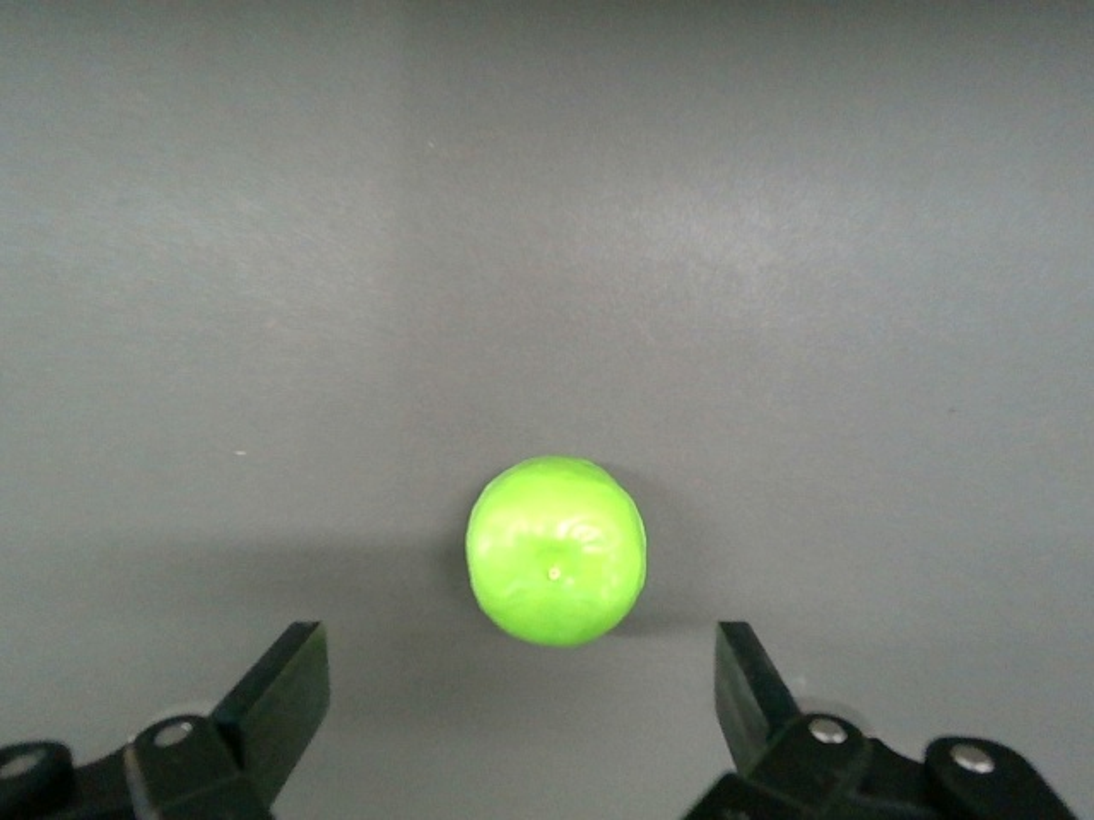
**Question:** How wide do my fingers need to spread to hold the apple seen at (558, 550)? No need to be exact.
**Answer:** Something like 7 centimetres.

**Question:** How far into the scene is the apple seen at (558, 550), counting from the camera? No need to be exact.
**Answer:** Close to 25 centimetres.

